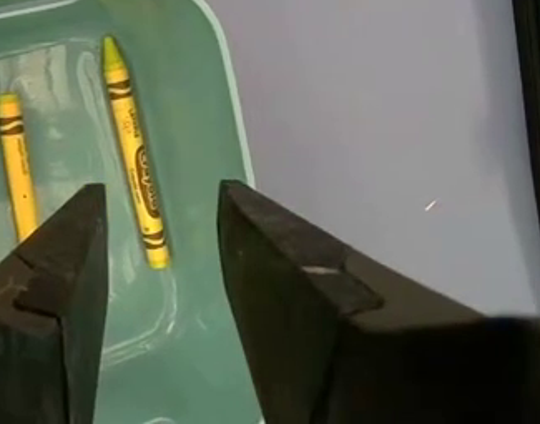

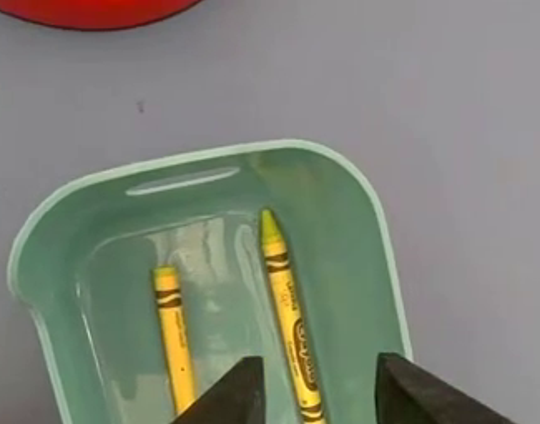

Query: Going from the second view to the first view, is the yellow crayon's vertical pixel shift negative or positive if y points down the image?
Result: negative
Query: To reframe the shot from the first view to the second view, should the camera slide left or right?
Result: left
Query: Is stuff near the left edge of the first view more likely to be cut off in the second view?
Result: no
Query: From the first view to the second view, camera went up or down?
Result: up
